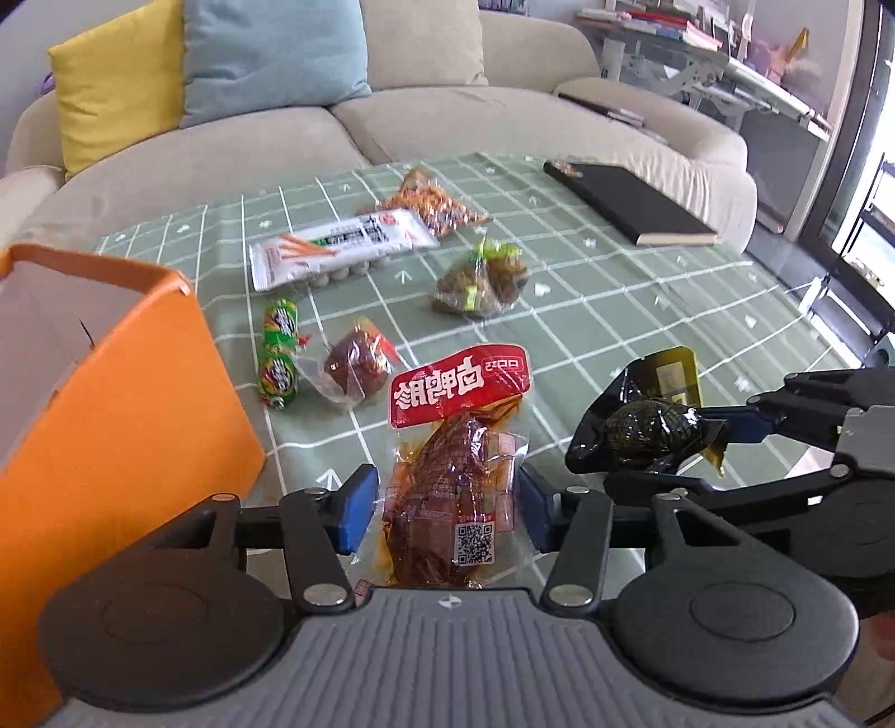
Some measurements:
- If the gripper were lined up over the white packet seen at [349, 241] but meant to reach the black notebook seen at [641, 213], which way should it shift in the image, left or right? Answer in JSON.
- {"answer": "right"}
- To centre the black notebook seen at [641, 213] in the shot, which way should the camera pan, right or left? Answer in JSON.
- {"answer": "right"}
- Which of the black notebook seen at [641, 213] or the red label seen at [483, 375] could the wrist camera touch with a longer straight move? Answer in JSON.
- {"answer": "the black notebook"}
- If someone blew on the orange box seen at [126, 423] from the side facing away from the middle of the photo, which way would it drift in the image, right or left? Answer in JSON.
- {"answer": "right"}
